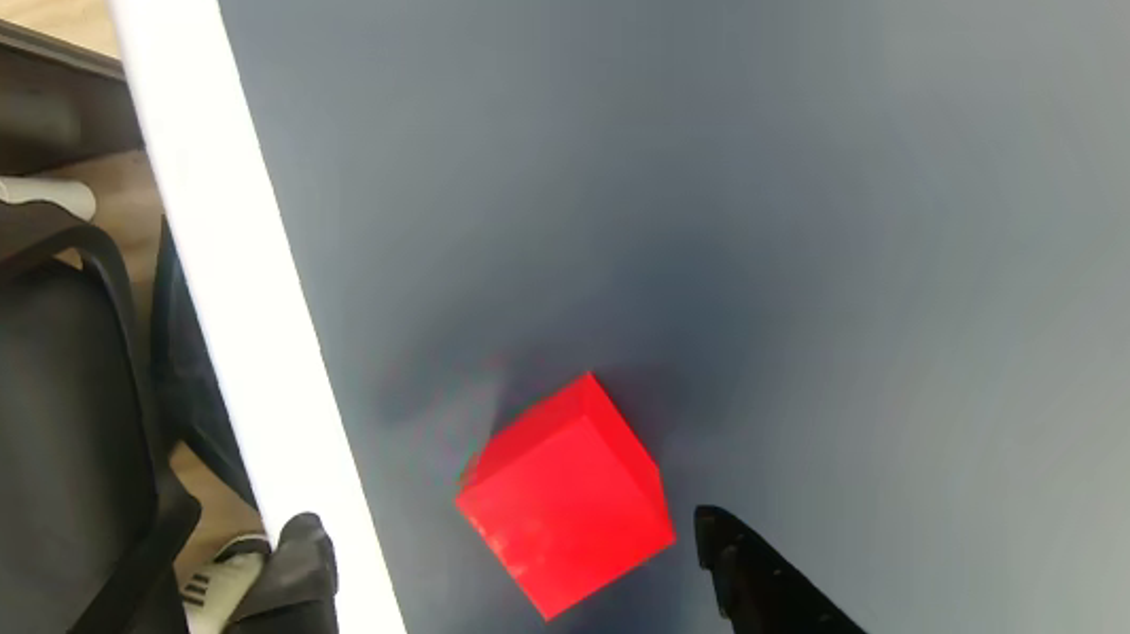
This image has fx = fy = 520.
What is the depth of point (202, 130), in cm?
14.1
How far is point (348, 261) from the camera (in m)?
0.148
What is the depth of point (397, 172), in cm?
14.3
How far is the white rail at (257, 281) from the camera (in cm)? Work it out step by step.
Real span ≈ 3.1 cm
Edge pixels: (194, 300), (295, 270)
Span in the image = √((295 − 194)² + (300 − 270)²) = 105 px
Distance = focal length × real span ÷ span in the image = 520 × 3.1 ÷ 105 = 15.4 cm
